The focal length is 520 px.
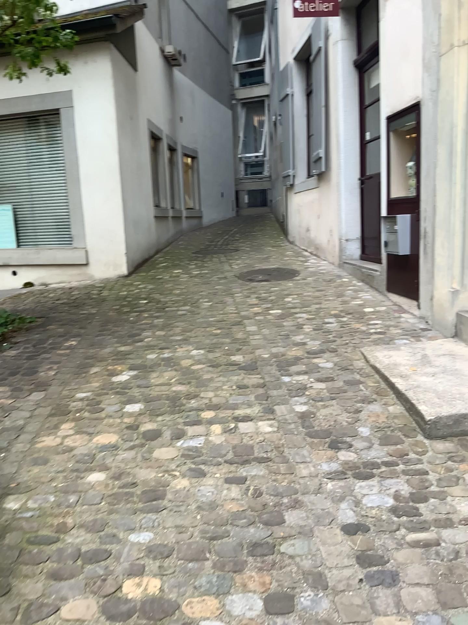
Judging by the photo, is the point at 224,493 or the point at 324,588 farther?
the point at 224,493

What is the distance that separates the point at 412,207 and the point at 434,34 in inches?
55.0

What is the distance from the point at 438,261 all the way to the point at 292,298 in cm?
147

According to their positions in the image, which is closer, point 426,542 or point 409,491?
point 426,542

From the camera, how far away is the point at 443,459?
2289 mm

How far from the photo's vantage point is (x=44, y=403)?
3.03 metres

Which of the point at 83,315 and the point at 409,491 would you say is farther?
the point at 83,315

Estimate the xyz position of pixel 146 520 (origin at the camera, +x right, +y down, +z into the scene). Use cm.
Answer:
(-33, 82, 200)

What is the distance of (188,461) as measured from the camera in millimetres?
2367

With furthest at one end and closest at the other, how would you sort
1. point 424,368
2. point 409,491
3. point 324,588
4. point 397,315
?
point 397,315 → point 424,368 → point 409,491 → point 324,588

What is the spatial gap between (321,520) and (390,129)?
355cm

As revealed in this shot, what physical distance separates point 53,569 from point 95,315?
10.2 feet

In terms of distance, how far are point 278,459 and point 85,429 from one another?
101 centimetres

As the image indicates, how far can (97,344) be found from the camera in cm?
397

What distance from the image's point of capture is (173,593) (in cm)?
168

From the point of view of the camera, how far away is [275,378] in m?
3.18

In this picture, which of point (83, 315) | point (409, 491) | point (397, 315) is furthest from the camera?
point (83, 315)

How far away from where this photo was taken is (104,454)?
96.2 inches

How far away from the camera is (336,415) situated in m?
2.72

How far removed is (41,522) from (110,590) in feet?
1.50

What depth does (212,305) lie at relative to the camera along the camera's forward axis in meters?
4.84

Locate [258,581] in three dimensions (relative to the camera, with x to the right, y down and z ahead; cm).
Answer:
(8, 91, 173)

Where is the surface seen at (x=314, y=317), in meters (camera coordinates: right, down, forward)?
(0.67, 0.10, 4.27)
